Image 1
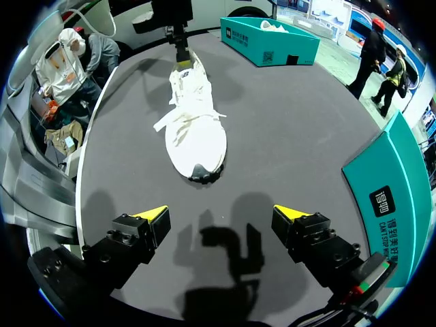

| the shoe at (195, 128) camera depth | 215 mm |
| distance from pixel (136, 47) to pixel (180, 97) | 2487 mm |
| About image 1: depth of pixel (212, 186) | 236 mm |
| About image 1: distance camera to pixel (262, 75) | 386 mm |
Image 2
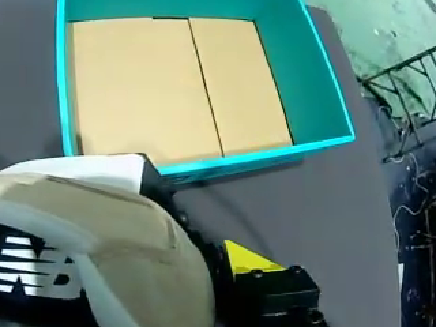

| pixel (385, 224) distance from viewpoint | 586 mm |
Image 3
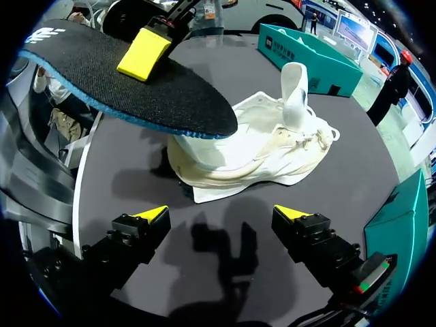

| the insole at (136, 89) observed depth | 60 mm |
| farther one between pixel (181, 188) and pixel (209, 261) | pixel (181, 188) |
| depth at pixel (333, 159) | 243 mm |
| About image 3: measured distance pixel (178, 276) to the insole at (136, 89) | 233 mm |
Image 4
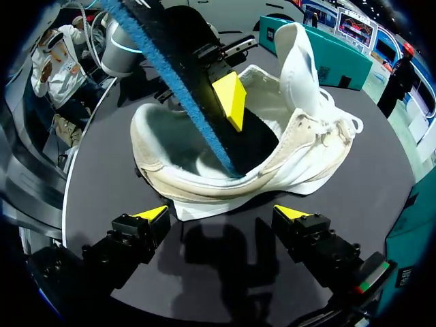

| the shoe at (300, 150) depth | 95 mm |
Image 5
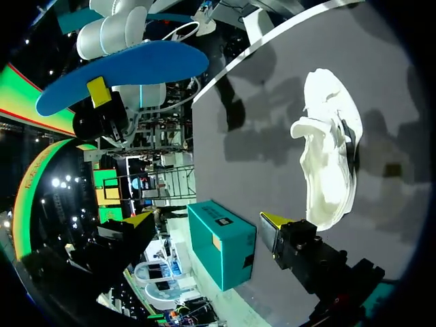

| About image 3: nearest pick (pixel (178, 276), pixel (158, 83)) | pixel (158, 83) |
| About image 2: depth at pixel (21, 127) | 337 mm |
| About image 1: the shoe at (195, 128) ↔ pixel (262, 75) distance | 318 mm |
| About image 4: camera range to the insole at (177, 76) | 57 mm |
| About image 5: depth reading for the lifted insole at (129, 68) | 125 mm |
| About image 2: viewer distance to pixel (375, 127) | 1854 mm |
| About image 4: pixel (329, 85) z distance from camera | 287 mm |
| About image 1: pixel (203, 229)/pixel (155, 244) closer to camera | pixel (155, 244) |
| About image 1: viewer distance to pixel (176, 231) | 203 mm |
